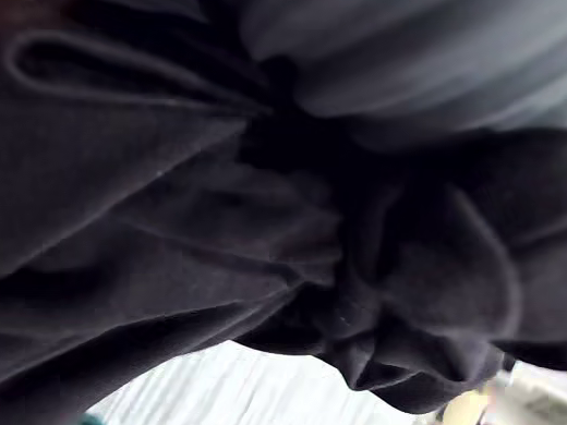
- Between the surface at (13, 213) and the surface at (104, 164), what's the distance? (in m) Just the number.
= 0.021
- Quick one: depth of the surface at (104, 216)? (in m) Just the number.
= 0.072
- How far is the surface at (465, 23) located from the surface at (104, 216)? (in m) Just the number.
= 0.074
